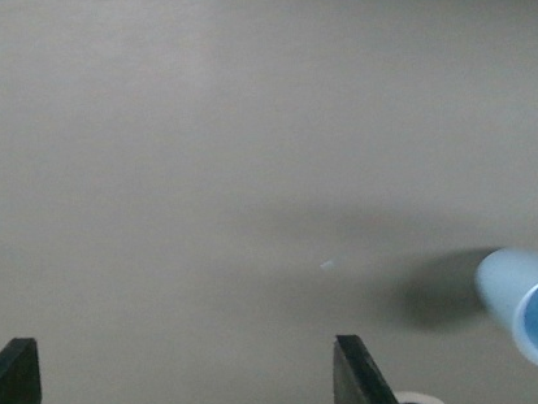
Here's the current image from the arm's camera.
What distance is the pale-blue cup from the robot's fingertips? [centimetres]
Around 36.2 cm, I'd say.
